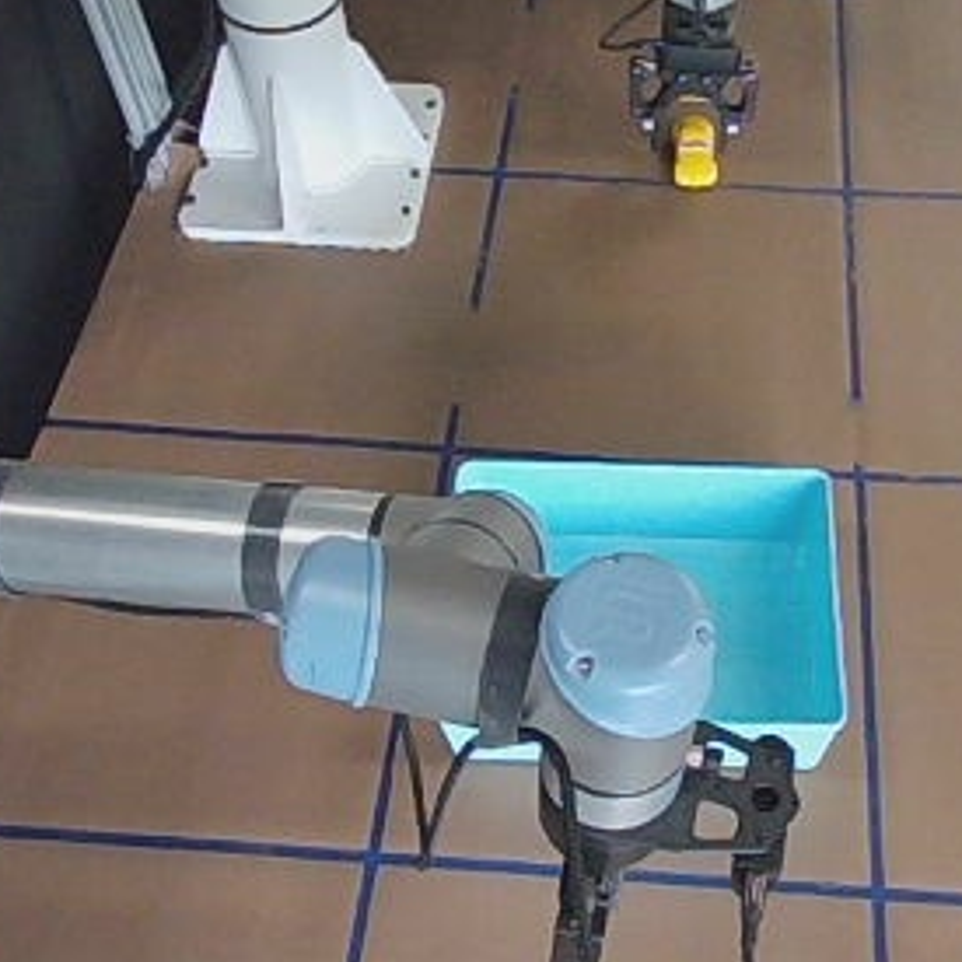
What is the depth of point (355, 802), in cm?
104.9
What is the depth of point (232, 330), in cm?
134.7
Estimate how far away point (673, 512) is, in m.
1.176
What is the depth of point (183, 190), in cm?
145.2
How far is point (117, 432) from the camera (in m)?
1.264
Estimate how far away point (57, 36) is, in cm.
141.0
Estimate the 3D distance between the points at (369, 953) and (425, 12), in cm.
118.0
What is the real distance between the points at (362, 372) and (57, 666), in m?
0.402
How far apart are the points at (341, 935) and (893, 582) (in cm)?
55.9
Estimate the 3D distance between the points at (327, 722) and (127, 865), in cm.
18.8
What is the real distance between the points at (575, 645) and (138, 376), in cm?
91.6
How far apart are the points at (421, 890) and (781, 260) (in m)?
0.764
